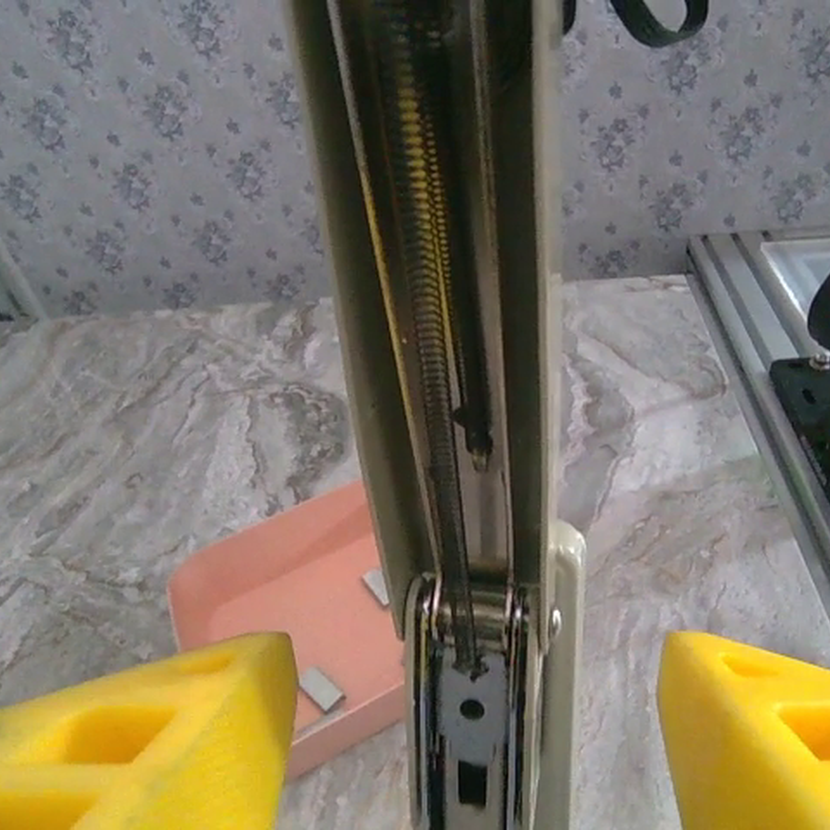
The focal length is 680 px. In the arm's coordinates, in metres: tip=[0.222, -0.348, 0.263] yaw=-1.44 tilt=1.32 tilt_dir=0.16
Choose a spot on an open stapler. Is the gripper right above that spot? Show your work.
Open stapler: at (459, 346)
Where the gripper would land: (476, 671)
Gap right in the picture ≈ 0.003 m
Gap up in the picture ≈ 0.016 m
Picture right, in the arm's axes = (cos(yaw), sin(yaw)) = (cos(-1.44), sin(-1.44)) = (0.130, -0.991)
Picture up, in the arm's axes = (-sin(yaw), cos(yaw)) = (0.991, 0.130)
Move = gap right × picture right + gap up × picture up = 0.003 × (0.130, -0.991) + 0.016 × (0.991, 0.130) = (0.016, -0.001) m
Goal = tip + move = (0.222, -0.348) + (0.016, -0.001) = (0.238, -0.349) m
Length of the move = √(0.016² + (-0.001)²) = 0.016 m
Lined up (within 0.02 m)? 0.016 < 0.02, so yes
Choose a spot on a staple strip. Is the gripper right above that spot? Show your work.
Staple strip: at (319, 692)
Where the gripper would land: (476, 671)
Gap right in the picture ≈ -0.109 m
Gap up in the picture ≈ 0.124 m (as if seen from straight overhead; perspective puts the point's pixel below the landing spot)
Picture right, in the arm's axes = (cos(yaw), sin(yaw)) = (cos(-1.44), sin(-1.44)) = (0.130, -0.991)
Picture up, in the arm's axes = (-sin(yaw), cos(yaw)) = (0.991, 0.130)
Move = gap right × picture right + gap up × picture up = -0.109 × (0.130, -0.991) + 0.124 × (0.991, 0.130) = (0.109, 0.124) m
Goal = tip + move = (0.222, -0.348) + (0.109, 0.124) = (0.331, -0.224) m
Length of the move = √(0.109² + 0.124²) = 0.165 m
Lined up (within 0.02 m)? 0.165 ≥ 0.02, so no
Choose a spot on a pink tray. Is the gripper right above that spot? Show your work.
Pink tray: at (260, 597)
Where the gripper would land: (476, 671)
Gap right in the picture ≈ -0.155 m
Gap up in the picture ≈ 0.187 m
Picture right, in the arm's axes = (cos(yaw), sin(yaw)) = (cos(-1.44), sin(-1.44)) = (0.130, -0.991)
Picture up, in the arm's axes = (-sin(yaw), cos(yaw)) = (0.991, 0.130)
Move = gap right × picture right + gap up × picture up = -0.155 × (0.130, -0.991) + 0.187 × (0.991, 0.130) = (0.165, 0.178) m
Goal = tip + move = (0.222, -0.348) + (0.165, 0.178) = (0.387, -0.170) m
Length of the move = √(0.165² + 0.178²) = 0.243 m
Lined up (within 0.02 m)? 0.243 ≥ 0.02, so no
